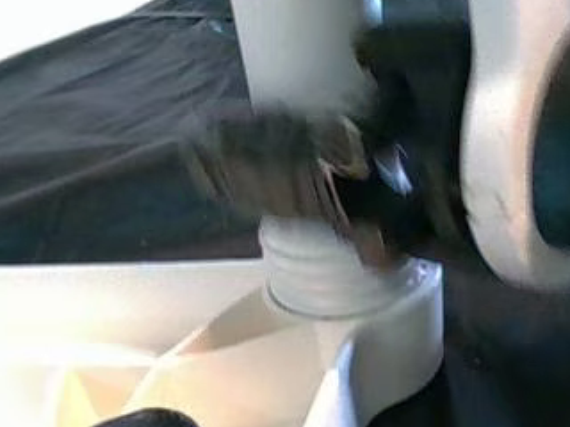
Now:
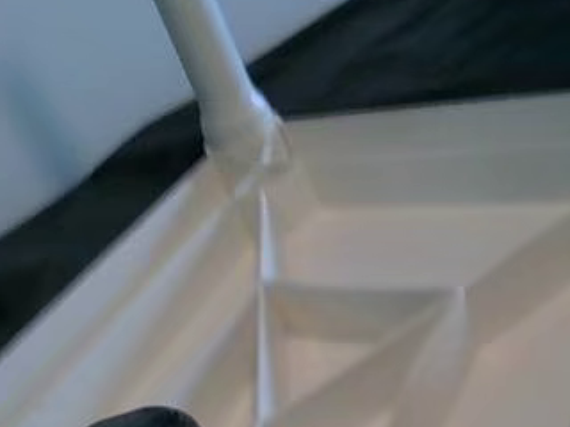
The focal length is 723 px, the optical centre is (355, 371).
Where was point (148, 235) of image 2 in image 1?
out of view
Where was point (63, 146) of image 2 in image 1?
out of view
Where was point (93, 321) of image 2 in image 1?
out of view
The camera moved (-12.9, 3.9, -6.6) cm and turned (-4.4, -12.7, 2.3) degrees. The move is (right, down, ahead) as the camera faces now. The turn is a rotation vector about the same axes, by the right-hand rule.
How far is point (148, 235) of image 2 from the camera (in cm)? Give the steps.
In image 1: out of view, so can't triangulate
Depth ≈ 36.4 cm
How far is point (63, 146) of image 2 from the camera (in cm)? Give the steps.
In image 1: out of view, so can't triangulate
Depth ≈ 61.2 cm
